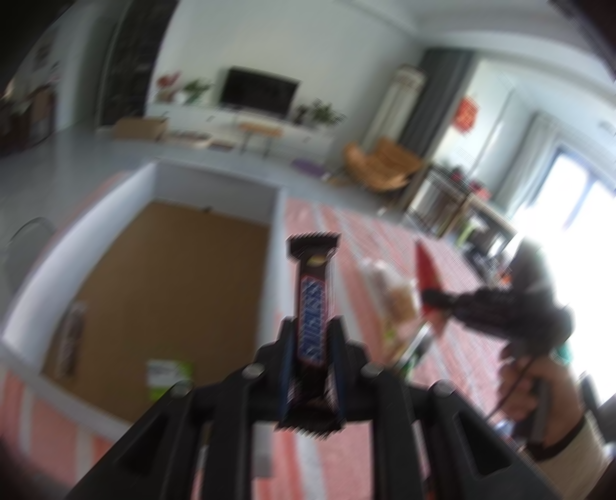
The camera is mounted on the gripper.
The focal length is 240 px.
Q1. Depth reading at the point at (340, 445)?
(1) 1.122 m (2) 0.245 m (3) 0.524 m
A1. 2

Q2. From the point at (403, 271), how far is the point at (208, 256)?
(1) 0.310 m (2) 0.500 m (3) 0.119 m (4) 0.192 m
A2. 2

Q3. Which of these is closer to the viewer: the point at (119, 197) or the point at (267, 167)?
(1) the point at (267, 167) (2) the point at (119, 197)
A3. 2

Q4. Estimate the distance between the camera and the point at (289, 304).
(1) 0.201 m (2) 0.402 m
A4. 2

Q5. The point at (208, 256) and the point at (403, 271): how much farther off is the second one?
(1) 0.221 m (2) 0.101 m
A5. 1

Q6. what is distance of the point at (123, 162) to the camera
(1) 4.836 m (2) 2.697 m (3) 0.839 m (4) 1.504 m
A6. 4

